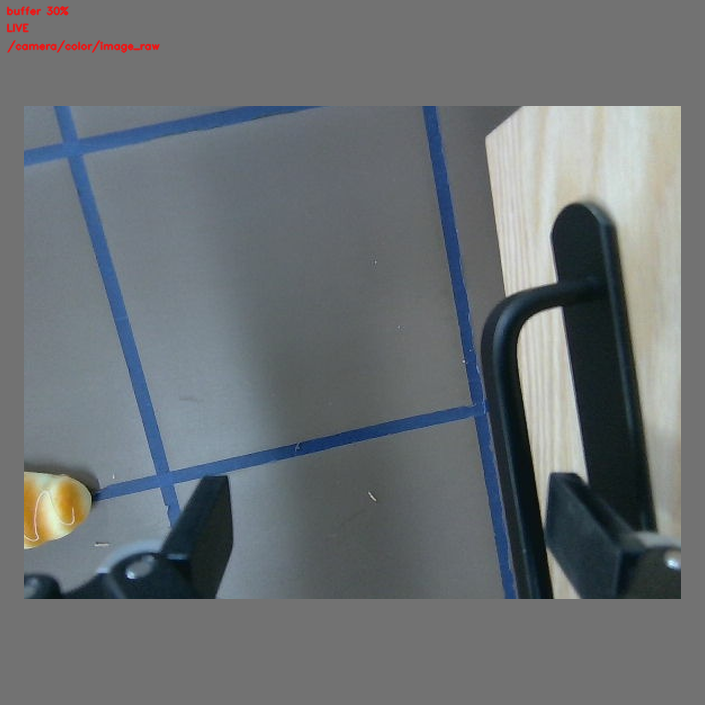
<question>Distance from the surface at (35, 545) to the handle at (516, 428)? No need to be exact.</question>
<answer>The real-world distance between the handle at (516, 428) and the surface at (35, 545) is approximately 362 mm.</answer>
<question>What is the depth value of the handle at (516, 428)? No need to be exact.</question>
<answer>In camera coordinates, the handle at (516, 428) has a depth of 143 mm.</answer>
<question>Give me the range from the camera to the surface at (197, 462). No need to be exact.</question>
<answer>The surface at (197, 462) lies at roughly 389 mm from the camera.</answer>
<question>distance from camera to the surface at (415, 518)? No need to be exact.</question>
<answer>The photo places the surface at (415, 518) at a depth of 407 mm.</answer>
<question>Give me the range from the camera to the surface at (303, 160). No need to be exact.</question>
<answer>The surface at (303, 160) lies at roughly 365 mm from the camera.</answer>
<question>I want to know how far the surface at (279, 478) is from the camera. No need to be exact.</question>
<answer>From the viewpoint of this photo, the surface at (279, 478) is 395 mm away.</answer>
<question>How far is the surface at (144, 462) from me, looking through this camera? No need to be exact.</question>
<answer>Looking through the camera, the surface at (144, 462) is about 386 mm away.</answer>
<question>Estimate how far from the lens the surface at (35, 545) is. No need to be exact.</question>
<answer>The depth of the surface at (35, 545) is 362 mm.</answer>
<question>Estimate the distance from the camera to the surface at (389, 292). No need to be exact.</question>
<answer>Seen from the camera, the surface at (389, 292) lies at a depth of 382 mm.</answer>
